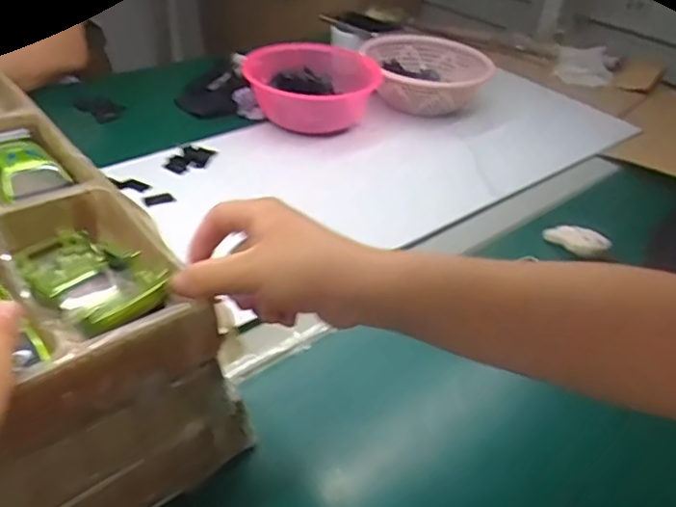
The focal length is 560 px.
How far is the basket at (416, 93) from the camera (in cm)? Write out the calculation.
Edges: (359, 50), (493, 74)
True size ≈ 22.3 cm
Apparent size = √((493 - 359)² + (74 - 50)²) = 136 px
Distance = focal length × true size / apparent size = 560 × 22.3 / 136 = 91.8 cm
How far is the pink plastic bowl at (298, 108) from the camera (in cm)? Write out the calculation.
Edges: (242, 74), (382, 75)
True size ≈ 20.7 cm
Apparent size = √((382 - 242)² + (75 - 74)²) = 140 px
Distance = focal length × true size / apparent size = 560 × 20.7 / 140 = 82.8 cm
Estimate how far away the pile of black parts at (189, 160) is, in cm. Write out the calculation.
Edges: (162, 165), (216, 151)
True size ≈ 7.1 cm
Apparent size = √((216 - 162)² + (165 - 151)²) = 56 px
Distance = focal length × true size / apparent size = 560 × 7.1 / 56 = 71.0 cm
